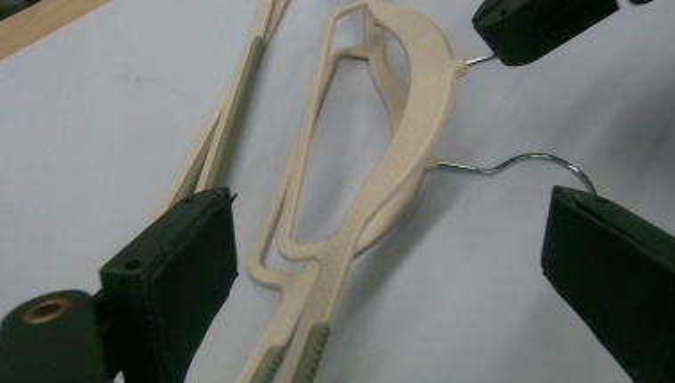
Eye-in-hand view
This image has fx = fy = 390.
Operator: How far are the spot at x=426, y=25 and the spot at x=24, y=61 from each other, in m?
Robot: around 0.274 metres
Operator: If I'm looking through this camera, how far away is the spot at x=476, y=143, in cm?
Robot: around 20.1 centimetres
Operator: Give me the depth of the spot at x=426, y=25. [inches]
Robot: around 6.8 inches
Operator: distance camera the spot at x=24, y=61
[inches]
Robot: around 10.6 inches
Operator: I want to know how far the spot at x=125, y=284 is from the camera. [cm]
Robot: around 6.4 centimetres
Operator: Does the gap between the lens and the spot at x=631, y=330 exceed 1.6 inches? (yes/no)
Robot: yes
